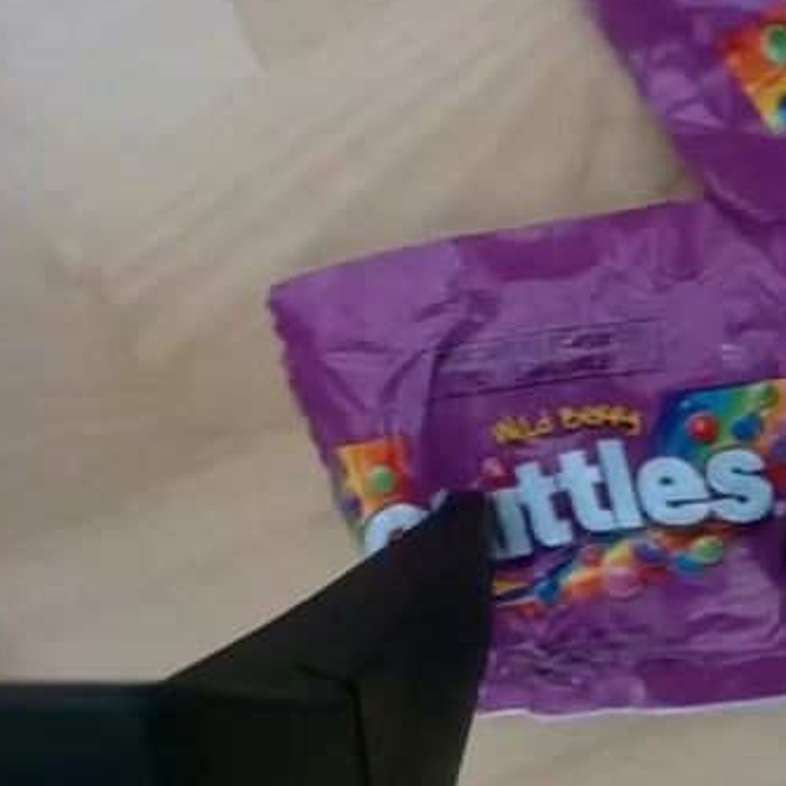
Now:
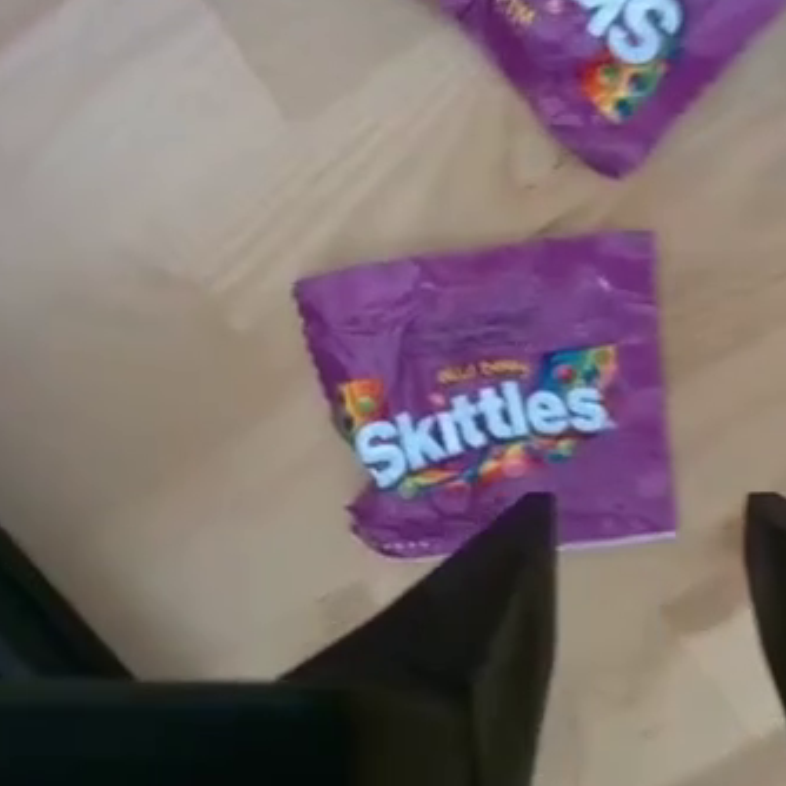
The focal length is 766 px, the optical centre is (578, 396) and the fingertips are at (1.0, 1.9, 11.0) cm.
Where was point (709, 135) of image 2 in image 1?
out of view
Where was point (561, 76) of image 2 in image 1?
[696, 36]
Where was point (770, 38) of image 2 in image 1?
out of view
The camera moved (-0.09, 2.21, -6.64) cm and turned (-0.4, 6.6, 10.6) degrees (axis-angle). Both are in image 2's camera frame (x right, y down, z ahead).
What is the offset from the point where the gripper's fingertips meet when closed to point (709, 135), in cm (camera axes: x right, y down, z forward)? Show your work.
Same point in image 1: out of view, so can't triangulate
Depth ≈ 16.4 cm
Right of the camera = (x - centre x) × depth / focal length = (709 - 578) × 16.4 / 766 = 2.8 cm
Down from the camera = (y - centre y) × depth / focal length = (135 - 396) × 16.4 / 766 = -5.6 cm
Offset = (right, down, depth) - fingertips = (2.8, -5.6, 16.4) - (1.0, 1.9, 11.0) = (1.8, -7.5, 5.4) cm
Between the fingers? no
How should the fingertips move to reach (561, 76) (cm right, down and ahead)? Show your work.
Same point in image 1: (696, 36)
Lens distortion: small
Without the rotation = (696, 36) rotated by (0.4, -6.6, -10.6) degrees = (539, 24)
Parallax in y = 24 - 76 = -52 px
Pixels from centre = 24 - 396 = -372 px
Depth = (focal length × move down - pixels from centre × move ahead) / parallax = (766 × 2.21 - (-372) × (-6.64)) / (-52) = (1692.86 - 2470.08) / (-52) = -777.22 / (-52) = 14.9 cm
Right of the camera = (x - centre x) × depth / focal length = (561 - 578) × 14.9 / 766 = -0.3 cm
Down from the camera = (y - centre y) × depth / focal length = (76 - 396) × 14.9 / 766 = -6.2 cm
Offset = (right, down, depth) - fingertips = (-0.3, -6.2, 14.9) - (1.0, 1.9, 11.0) = (-1.3, -8.1, 3.9) cm
Between the fingers? no
